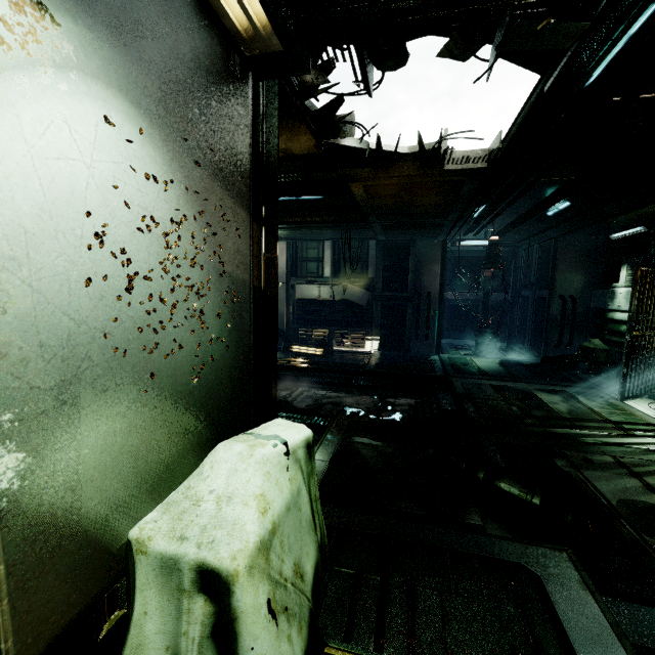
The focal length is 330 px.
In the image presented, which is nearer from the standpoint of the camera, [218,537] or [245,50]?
[218,537]

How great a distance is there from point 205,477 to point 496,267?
43.8ft

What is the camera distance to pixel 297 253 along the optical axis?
1346 cm

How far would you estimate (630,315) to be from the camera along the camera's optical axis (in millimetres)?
7141

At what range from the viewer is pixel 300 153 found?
478 centimetres

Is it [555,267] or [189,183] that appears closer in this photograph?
[189,183]

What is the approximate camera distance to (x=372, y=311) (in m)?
12.9

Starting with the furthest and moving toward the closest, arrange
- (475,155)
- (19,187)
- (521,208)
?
(521,208) > (475,155) > (19,187)

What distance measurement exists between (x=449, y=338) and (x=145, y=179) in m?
15.9

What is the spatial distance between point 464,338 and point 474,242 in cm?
443

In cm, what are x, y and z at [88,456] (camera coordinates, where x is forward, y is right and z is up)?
(120, -88, -47)

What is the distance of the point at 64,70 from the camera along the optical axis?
105 cm

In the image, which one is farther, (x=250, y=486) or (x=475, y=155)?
(x=475, y=155)

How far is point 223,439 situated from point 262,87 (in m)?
2.48

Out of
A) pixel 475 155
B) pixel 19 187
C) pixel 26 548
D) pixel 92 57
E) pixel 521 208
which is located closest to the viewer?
pixel 19 187

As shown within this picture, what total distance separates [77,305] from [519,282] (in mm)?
16921

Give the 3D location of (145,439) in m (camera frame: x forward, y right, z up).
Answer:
(1.46, -0.81, -0.50)

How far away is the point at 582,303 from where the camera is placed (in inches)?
441

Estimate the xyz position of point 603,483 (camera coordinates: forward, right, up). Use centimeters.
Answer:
(408, 344, -195)

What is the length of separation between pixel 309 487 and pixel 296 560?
292 millimetres

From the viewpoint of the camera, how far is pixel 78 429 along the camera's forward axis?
1.16 metres

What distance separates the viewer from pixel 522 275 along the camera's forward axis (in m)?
14.7

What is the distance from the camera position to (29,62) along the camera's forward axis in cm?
96
